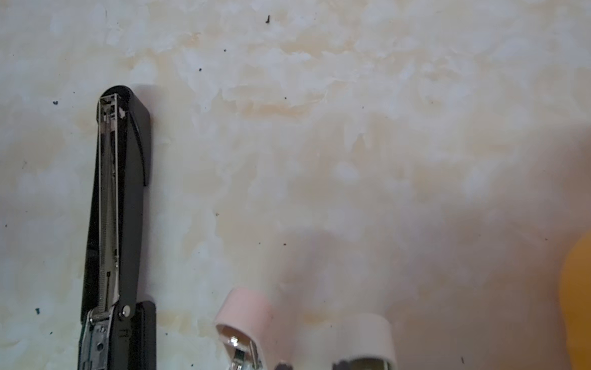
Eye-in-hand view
Can you estimate how far point <567, 60> is from point <112, 207> in cm? -> 30.1
farther from camera: point <4, 67> or point <220, 289>? -> point <4, 67>
distance from camera to point <567, 60> in cm? -> 21.2
If I'm looking through this camera, how far away is point <112, 207> in cm? -> 21.3
Distance of point <143, 184> from the lens in cm? -> 23.6
How far back from the lens is point <365, 109> in cm? -> 22.9
